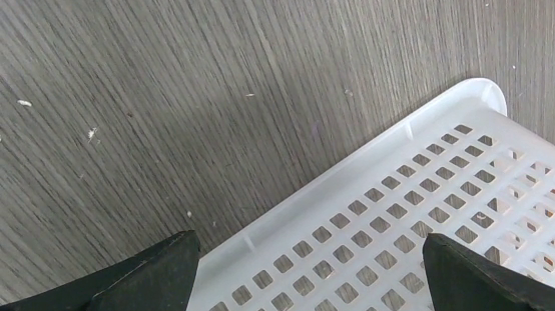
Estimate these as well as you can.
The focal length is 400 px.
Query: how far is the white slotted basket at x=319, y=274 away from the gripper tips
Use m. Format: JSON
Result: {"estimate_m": 0.017}
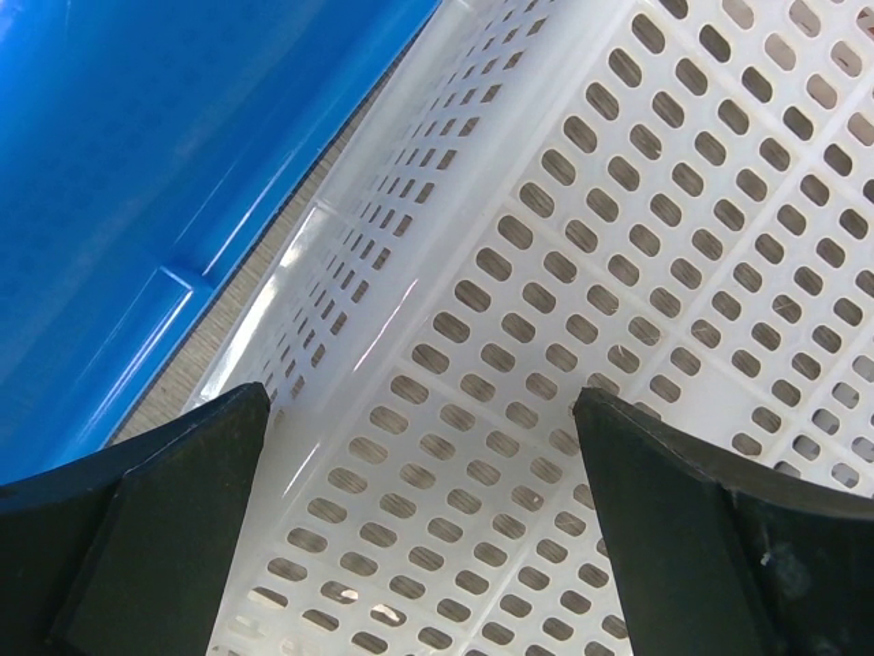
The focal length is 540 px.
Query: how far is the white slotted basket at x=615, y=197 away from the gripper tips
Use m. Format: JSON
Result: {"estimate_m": 0.072}
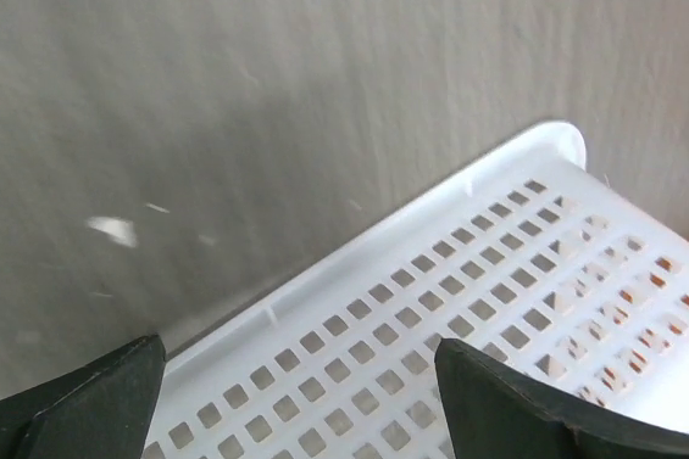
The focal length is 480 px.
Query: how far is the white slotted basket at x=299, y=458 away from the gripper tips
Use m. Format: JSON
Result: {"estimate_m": 0.033}
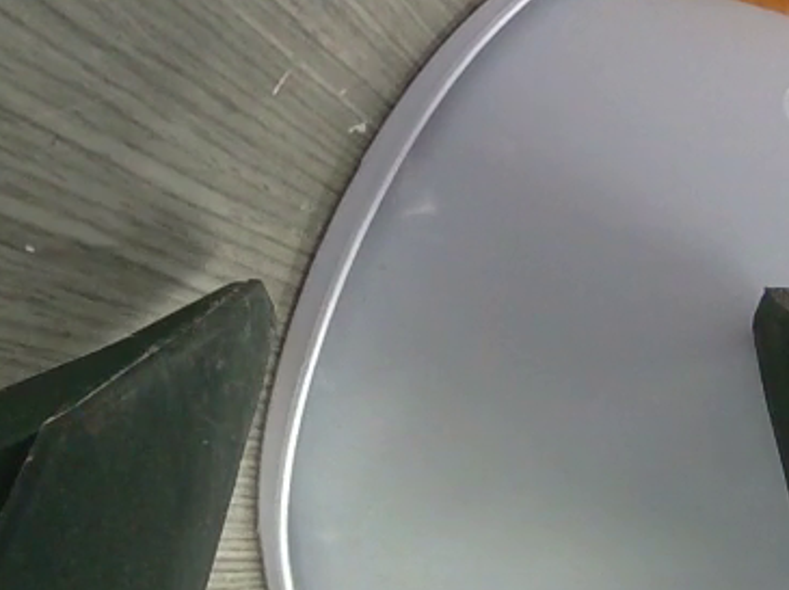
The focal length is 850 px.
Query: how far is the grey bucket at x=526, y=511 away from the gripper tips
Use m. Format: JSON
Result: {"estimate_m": 0.039}
